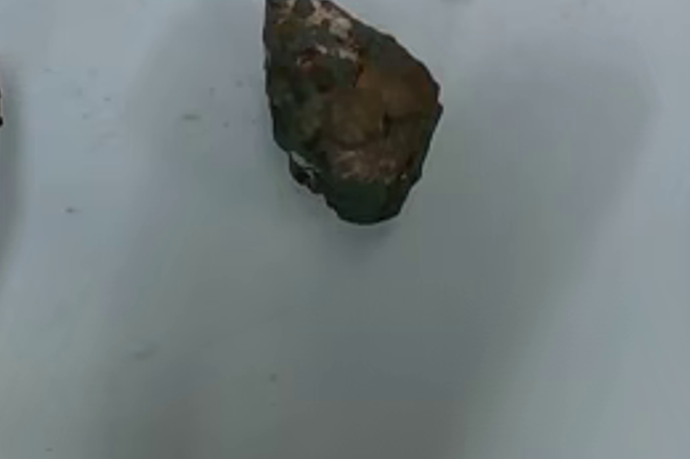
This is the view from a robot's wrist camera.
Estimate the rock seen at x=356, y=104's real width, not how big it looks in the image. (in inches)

0.8 in

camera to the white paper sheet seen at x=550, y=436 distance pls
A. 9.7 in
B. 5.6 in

B

